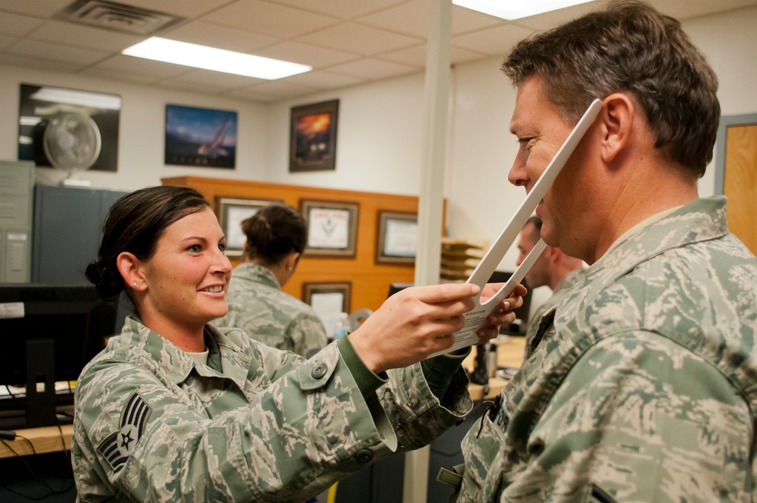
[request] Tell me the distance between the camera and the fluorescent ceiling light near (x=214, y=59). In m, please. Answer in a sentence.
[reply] The distance between the lens and the fluorescent ceiling light near (x=214, y=59) is 4.40 m.
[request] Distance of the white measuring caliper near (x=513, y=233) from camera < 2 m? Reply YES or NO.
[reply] YES
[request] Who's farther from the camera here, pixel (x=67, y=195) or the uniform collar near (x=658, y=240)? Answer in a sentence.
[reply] When pixel (x=67, y=195) and the uniform collar near (x=658, y=240) are compared by camera distance, the farther is pixel (x=67, y=195).
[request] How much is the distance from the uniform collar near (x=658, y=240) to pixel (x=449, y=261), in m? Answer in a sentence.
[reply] A straight line from the uniform collar near (x=658, y=240) to pixel (x=449, y=261) would be 2.84 m long.
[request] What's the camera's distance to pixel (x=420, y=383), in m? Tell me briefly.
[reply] The camera is separated from pixel (x=420, y=383) by 1.44 m.
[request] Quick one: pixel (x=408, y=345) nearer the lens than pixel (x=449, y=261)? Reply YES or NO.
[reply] YES
